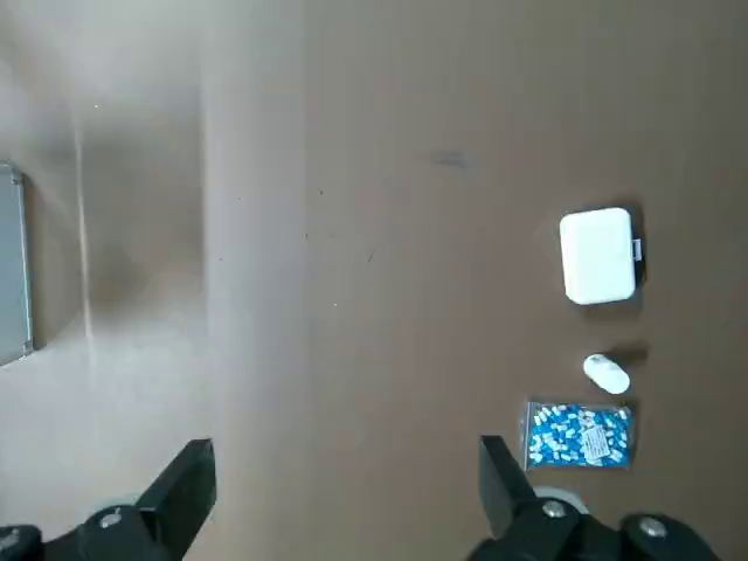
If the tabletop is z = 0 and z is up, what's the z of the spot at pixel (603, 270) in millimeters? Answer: 36 millimeters.
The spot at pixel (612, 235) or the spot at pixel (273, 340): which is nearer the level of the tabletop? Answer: The spot at pixel (273, 340).
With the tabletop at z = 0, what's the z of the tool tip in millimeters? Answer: 418 millimeters.
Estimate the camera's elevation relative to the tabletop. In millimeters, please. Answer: 564 millimeters.
